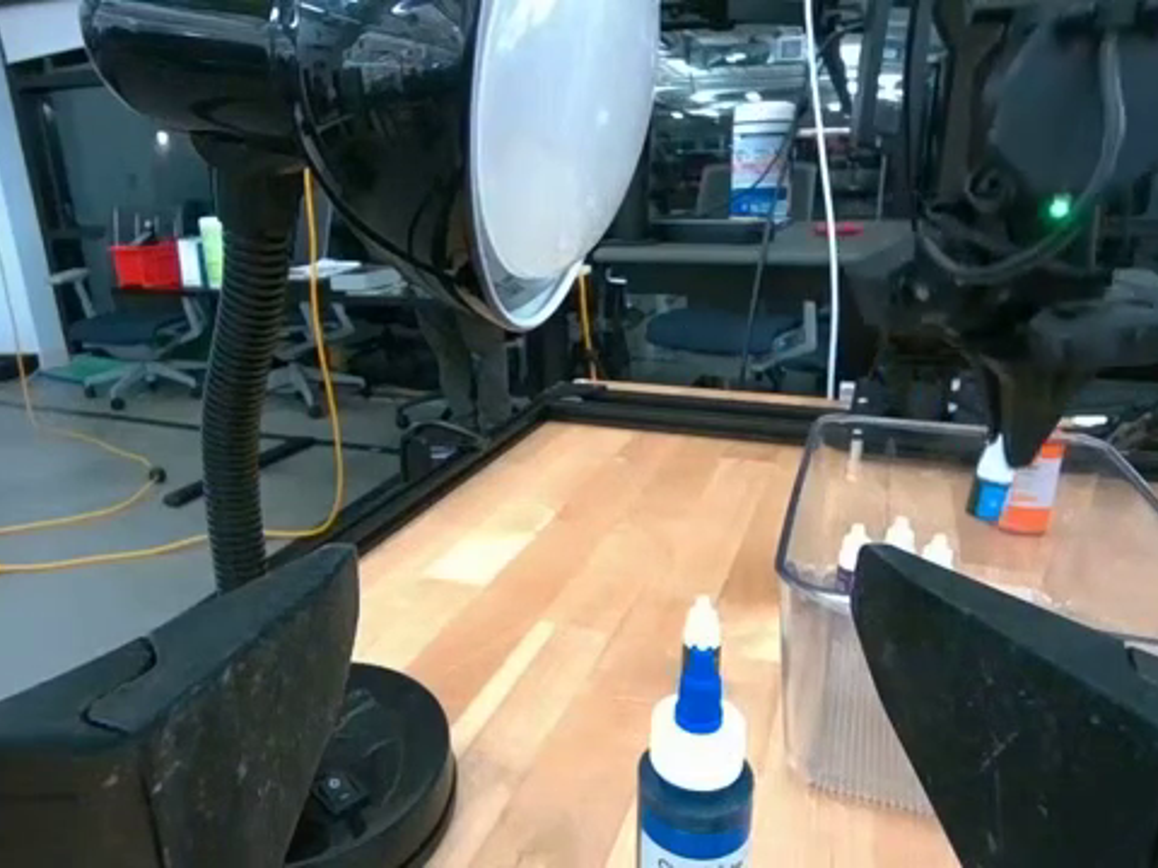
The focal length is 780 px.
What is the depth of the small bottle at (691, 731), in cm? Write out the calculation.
True size ≈ 2.6 cm
Endpoints: (653, 731), (745, 733)
Size in the image = √((745 - 653)² + (733 - 731)²) = 92 px
Depth = focal length · true size / size in the image = 780 · 2.6 / 92 = 22.0 cm
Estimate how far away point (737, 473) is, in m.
0.673
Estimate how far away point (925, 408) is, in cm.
68.1
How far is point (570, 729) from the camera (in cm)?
36.7
